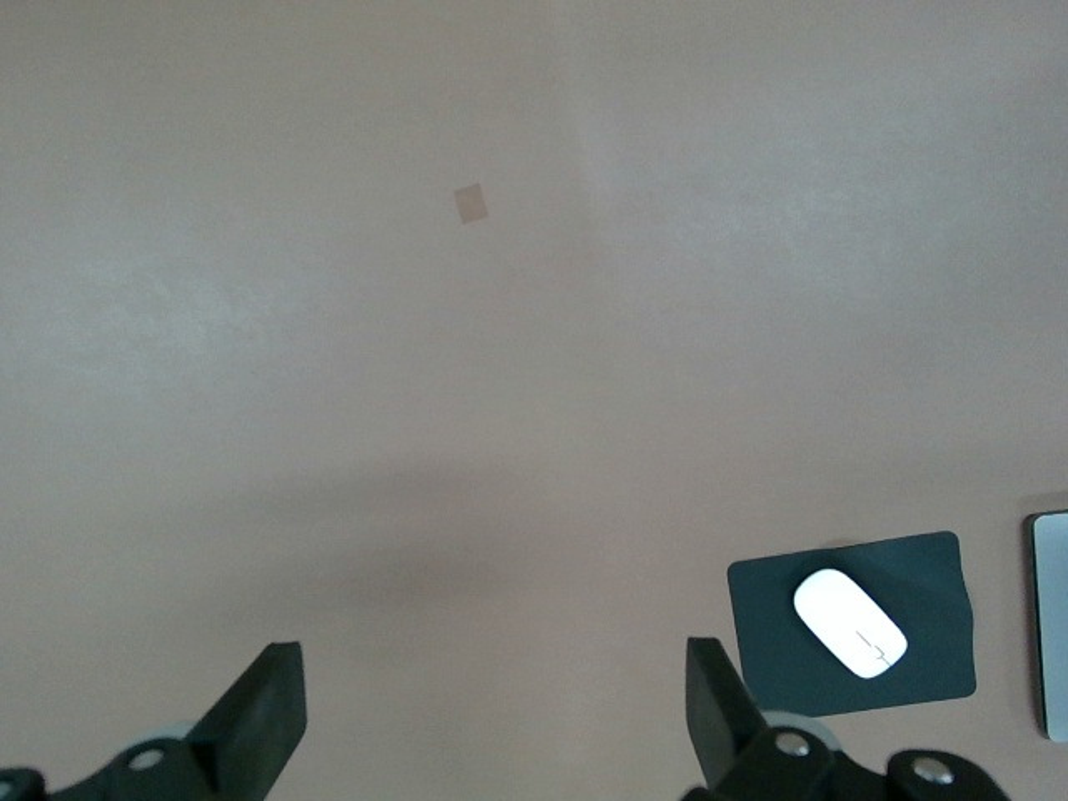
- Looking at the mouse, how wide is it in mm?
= 57
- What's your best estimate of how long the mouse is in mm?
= 111
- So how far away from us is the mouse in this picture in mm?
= 568
